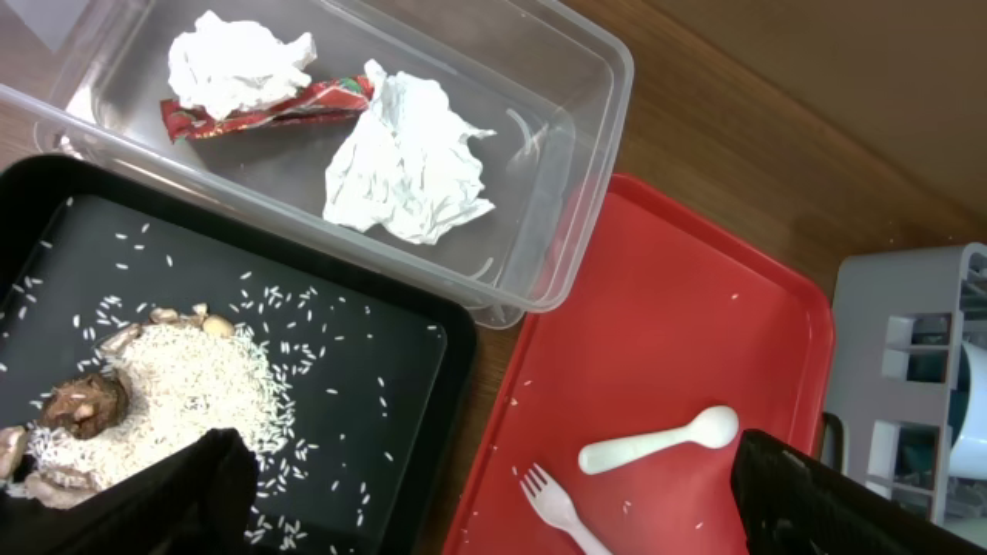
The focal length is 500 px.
what's the forward distance to the small red snack wrapper from the fingertips along the approach axis
Report lengths in centimeters.
25.2 centimeters

From the wrist cam's point of view, where is the small red snack wrapper relative to the gripper's aim, horizontally and vertically (centimeters)?
left by 13.7 centimeters, then up by 3.3 centimeters

What's the along-axis gap between the gripper tips and the shallow black tray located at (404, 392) (centimeters)?
20.2 centimeters

Distance from the jaw tips to the white plastic spoon along the approach axis (centimeters)?
22.4 centimeters

Distance from the end of the fingers to the crumpled white paper tissues, please. Report lengths in centimeters.
28.0 centimeters

From the wrist camera, does the white plastic spoon show up left or right of the gripper?
right

Relative to the TCP, is the shallow black tray off to the right? Answer yes or no.
no

